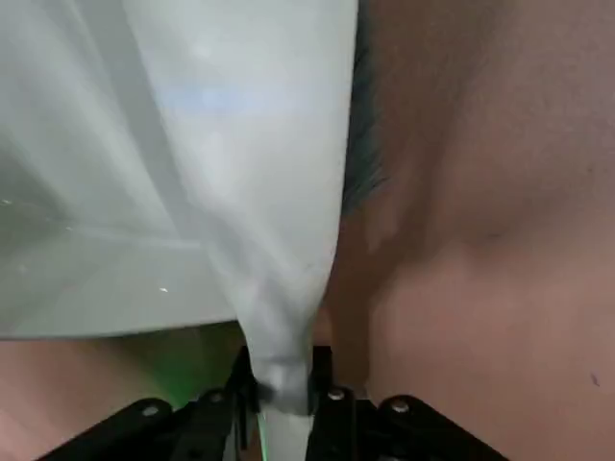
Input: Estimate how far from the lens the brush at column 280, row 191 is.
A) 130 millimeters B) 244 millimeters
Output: A
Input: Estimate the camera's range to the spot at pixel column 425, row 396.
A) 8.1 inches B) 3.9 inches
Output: A
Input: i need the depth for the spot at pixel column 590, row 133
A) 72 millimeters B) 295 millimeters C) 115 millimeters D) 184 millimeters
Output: C
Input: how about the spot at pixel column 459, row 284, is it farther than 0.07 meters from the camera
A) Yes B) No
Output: A
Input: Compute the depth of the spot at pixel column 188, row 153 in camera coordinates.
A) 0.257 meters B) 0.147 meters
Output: B
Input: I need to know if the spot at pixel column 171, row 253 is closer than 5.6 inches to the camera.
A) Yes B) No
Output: B
